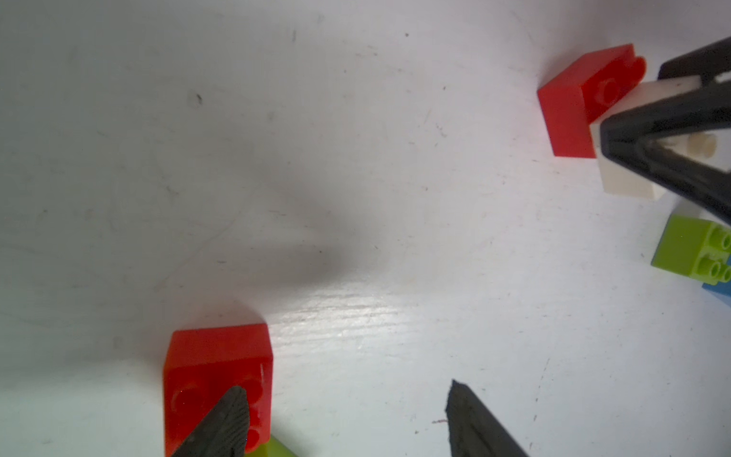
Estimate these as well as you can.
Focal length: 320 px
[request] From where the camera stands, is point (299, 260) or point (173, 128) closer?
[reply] point (173, 128)
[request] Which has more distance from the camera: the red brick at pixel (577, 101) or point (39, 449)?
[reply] the red brick at pixel (577, 101)
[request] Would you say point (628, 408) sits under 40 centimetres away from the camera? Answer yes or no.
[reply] yes
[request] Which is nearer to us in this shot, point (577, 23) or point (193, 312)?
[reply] point (193, 312)
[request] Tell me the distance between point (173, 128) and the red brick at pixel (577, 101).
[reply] 14.5 centimetres
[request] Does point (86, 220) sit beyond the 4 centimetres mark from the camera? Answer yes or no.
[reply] yes
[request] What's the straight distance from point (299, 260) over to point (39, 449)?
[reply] 9.9 centimetres
